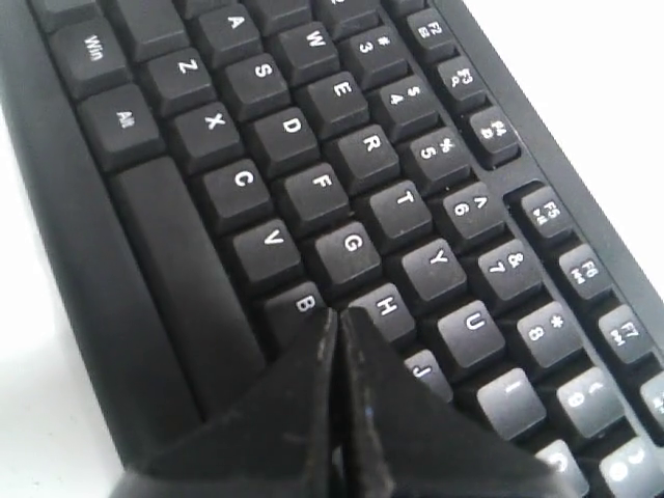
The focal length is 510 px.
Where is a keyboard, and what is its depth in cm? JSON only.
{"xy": [312, 136], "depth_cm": 14.4}
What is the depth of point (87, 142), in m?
0.140
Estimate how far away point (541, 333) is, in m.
0.133
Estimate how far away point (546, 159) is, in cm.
15.4
